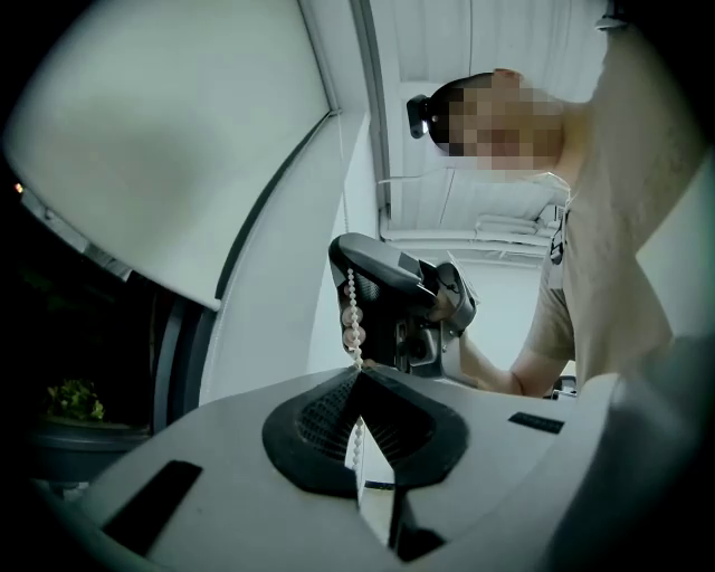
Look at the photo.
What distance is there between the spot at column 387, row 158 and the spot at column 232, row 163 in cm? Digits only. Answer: 143
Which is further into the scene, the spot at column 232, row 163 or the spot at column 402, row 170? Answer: spot at column 402, row 170
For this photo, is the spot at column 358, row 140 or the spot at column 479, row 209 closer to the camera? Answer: spot at column 358, row 140
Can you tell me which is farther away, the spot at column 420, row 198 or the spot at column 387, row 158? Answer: spot at column 420, row 198
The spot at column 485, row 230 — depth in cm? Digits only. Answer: 148
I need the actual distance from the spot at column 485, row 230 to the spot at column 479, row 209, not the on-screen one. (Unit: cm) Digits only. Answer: 32
